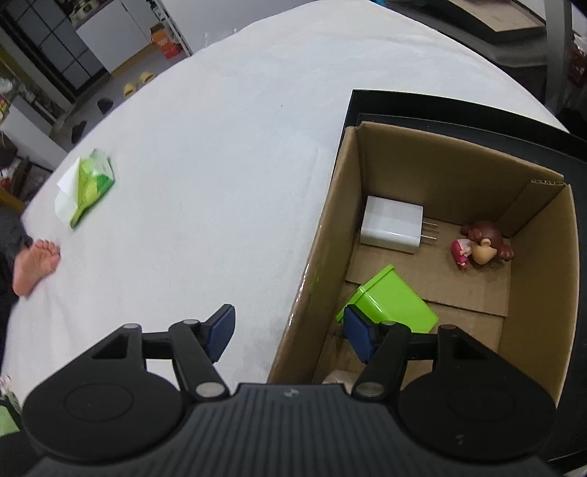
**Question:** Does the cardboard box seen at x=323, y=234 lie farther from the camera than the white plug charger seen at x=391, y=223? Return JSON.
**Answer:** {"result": false}

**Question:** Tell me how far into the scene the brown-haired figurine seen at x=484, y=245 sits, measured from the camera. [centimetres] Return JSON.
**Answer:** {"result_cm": 15.7}

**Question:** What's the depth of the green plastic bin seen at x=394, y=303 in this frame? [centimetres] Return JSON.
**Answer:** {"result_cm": 15.5}

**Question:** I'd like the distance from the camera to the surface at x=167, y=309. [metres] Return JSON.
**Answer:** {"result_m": 0.250}

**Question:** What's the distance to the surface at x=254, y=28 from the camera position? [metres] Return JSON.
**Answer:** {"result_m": 0.445}

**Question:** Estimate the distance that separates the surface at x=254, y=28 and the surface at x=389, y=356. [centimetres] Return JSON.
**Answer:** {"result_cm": 62.8}

